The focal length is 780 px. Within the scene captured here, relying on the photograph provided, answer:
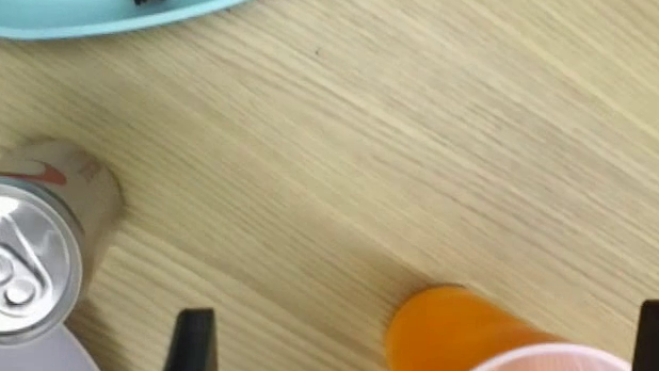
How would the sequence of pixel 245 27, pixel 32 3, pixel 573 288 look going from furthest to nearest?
1. pixel 573 288
2. pixel 245 27
3. pixel 32 3

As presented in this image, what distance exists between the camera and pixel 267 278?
0.359m

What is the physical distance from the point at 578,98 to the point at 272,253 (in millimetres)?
156

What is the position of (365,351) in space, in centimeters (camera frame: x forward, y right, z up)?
(37.4, 1.7, -8.1)

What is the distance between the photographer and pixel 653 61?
1.212 feet

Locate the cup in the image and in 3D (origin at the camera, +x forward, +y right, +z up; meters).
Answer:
(443, 342), at (0.299, 0.044, -0.061)

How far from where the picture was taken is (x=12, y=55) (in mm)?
325

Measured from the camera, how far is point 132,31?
33.1 cm

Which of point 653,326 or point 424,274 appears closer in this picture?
point 653,326

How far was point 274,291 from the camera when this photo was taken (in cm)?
36.1

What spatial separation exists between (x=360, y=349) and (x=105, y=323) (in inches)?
4.81

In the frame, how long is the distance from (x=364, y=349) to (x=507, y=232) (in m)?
0.088

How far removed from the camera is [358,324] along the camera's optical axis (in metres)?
0.371

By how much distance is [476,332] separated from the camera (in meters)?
0.292

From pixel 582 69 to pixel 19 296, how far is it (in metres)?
0.261

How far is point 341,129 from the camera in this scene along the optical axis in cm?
35.2

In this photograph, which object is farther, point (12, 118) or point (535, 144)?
point (535, 144)

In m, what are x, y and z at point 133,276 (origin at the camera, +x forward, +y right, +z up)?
(0.349, -0.090, -0.042)
